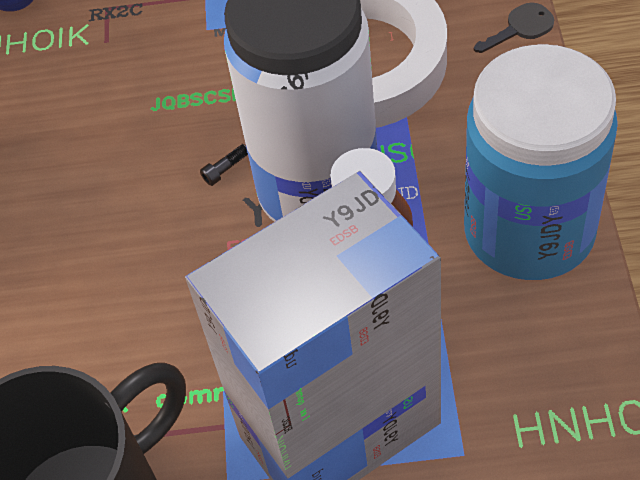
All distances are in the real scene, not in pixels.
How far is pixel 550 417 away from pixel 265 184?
19.9cm

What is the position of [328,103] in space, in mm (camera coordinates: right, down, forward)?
(4, -68, 578)

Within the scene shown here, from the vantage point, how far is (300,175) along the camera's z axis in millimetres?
623

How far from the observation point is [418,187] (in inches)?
27.09

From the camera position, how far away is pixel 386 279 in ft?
1.53

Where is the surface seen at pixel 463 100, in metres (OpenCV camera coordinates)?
(0.089, -0.087, 0.722)

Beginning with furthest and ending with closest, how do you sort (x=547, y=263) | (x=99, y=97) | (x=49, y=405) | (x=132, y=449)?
(x=99, y=97)
(x=547, y=263)
(x=49, y=405)
(x=132, y=449)

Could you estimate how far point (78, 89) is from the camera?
755mm

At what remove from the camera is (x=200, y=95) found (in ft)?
2.44

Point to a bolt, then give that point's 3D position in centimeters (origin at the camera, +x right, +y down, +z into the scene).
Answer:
(222, 165), at (-5.9, -4.5, 69.8)

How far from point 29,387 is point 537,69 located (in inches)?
11.43

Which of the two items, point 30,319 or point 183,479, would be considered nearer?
point 183,479

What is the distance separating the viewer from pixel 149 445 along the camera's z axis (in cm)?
58.5

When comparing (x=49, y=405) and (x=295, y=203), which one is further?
(x=295, y=203)

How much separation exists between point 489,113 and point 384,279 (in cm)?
13.5

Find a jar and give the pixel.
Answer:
(299, 92)

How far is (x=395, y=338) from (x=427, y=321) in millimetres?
18

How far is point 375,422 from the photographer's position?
0.55 m

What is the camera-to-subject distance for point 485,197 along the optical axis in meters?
0.60
